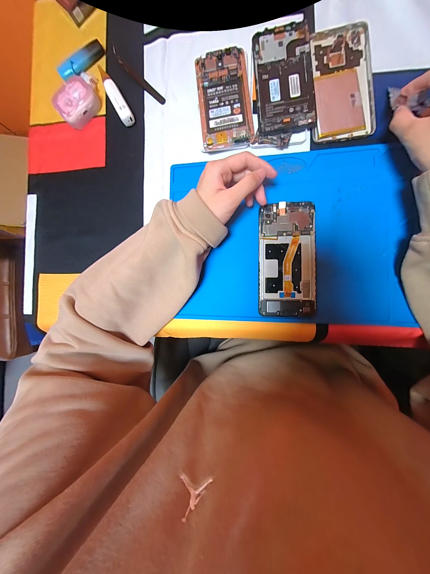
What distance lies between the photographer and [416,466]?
0.201 metres

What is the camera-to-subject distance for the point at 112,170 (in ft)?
1.009

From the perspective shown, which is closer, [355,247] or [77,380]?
[77,380]

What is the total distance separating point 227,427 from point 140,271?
22.1 cm

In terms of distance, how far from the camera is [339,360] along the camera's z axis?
37.2 centimetres

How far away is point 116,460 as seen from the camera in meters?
0.176

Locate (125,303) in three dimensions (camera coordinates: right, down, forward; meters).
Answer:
(-0.115, 0.021, 0.249)

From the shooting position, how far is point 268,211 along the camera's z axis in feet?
0.852

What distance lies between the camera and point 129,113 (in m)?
0.292

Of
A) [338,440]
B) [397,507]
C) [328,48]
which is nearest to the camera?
[397,507]

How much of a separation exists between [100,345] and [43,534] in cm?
15.8

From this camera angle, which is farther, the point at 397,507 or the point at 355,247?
the point at 355,247

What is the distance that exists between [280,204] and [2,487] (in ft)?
1.217

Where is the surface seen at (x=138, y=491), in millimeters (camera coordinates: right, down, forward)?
(-64, 170, 160)

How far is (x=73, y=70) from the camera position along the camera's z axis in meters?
0.315

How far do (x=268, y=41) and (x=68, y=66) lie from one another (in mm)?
321

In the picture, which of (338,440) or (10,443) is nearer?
(10,443)

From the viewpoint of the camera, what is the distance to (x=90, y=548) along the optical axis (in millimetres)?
126

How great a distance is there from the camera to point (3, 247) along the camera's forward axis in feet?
2.015

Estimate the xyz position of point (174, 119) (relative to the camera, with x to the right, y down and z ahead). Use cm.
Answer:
(-6.2, -25.7, 29.6)

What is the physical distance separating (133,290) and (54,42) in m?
0.489

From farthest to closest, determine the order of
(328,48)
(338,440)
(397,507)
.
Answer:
1. (328,48)
2. (338,440)
3. (397,507)

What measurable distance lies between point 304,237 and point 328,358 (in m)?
0.251
